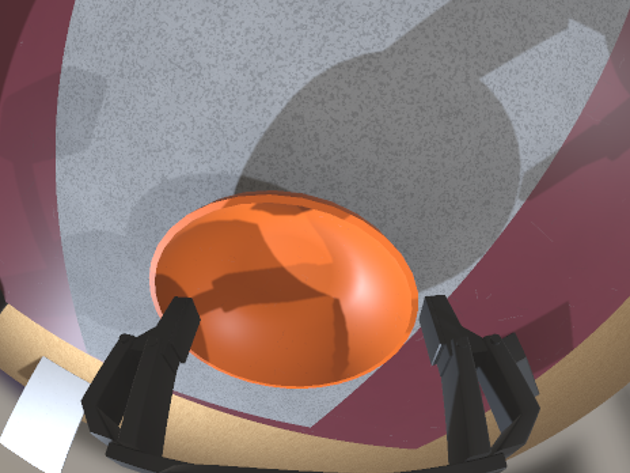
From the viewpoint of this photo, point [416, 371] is 8.9 inches away.
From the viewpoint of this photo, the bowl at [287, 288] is 6.8 inches away.
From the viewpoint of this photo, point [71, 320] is 8.5 inches away.
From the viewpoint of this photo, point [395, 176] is 5.4 inches away.
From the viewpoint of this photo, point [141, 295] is 7.4 inches away.
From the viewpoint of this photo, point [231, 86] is 4.6 inches away.
